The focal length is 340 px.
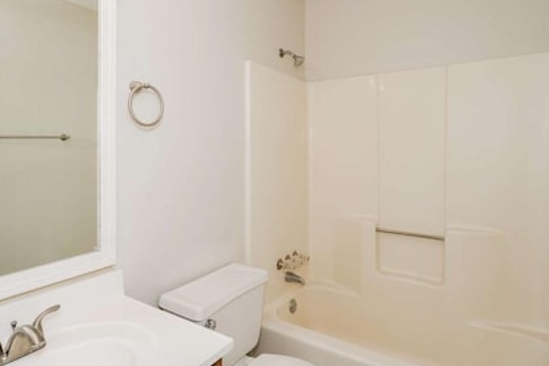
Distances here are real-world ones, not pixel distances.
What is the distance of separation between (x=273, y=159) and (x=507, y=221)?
133cm

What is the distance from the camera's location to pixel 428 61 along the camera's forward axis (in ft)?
6.83

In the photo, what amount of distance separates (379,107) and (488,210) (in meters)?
0.86

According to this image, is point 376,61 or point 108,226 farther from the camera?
point 376,61

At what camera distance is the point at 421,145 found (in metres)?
2.14

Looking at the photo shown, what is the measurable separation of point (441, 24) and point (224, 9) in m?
1.33

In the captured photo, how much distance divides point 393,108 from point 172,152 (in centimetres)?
148

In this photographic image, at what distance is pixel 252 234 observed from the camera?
1934 millimetres

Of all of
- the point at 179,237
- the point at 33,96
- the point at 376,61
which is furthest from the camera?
the point at 376,61

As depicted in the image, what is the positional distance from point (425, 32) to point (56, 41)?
2.02m

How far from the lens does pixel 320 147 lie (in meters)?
2.46

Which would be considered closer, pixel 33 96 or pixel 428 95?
pixel 33 96

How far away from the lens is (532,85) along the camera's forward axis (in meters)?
1.85

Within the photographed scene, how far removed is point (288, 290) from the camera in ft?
7.44

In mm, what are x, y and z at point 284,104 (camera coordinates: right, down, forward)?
(59, -530, 2179)

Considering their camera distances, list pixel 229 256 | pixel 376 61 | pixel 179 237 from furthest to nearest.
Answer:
1. pixel 376 61
2. pixel 229 256
3. pixel 179 237

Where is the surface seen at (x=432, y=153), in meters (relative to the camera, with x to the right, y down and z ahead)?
(0.95, -0.19, 2.12)

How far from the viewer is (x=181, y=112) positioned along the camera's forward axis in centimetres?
144

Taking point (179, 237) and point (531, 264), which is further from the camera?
point (531, 264)

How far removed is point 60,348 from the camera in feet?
3.17

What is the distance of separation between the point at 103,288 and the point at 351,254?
5.43ft

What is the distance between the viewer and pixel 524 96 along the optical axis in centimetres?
188

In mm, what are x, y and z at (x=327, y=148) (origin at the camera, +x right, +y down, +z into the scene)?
(369, -264, 2432)
